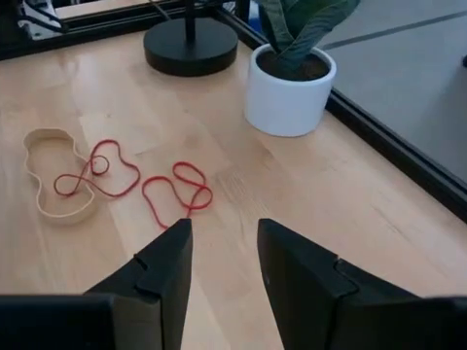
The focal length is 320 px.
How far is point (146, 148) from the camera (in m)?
0.370
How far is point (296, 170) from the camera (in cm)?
34.3
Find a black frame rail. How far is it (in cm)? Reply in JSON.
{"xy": [110, 23], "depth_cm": 55.8}
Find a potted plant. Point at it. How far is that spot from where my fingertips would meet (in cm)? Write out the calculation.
Where the fingertips would meet: pixel (223, 231), depth ≈ 10.9 cm
Potted plant: pixel (292, 72), depth ≈ 35.3 cm
Forward = object depth − fingertip depth = 35.3 − 10.9 = 24.4 cm
Right of the fingertips ≈ 10.1 cm
Down from the fingertips ≈ -13.6 cm
Total distance = √(forward² + right² + down²) = √(24.4² + 10.1² + (-13.6)²) = 29.7 cm
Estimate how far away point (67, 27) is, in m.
0.542
